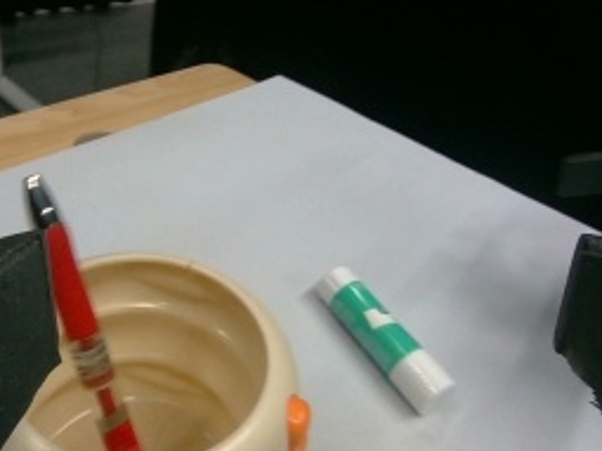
From the lens, the red pen at (81, 338) is about 6.3 inches away.
Seen from the camera, the spot at (409, 76) lies at a depth of 40.0 inches.
distance from the spot at (409, 76) to the red pen at (81, 338) is roughly 37.7 inches
The estimated distance from the spot at (57, 95) to the spot at (97, 22) is 30.2 inches.
The spot at (468, 81) lies at a distance from the spot at (241, 350) of about 34.3 inches.
The straight-line distance between the spot at (301, 421) and the spot at (499, 293) is 10.8 inches.
The camera sees the spot at (499, 293) at a depth of 15.4 inches.
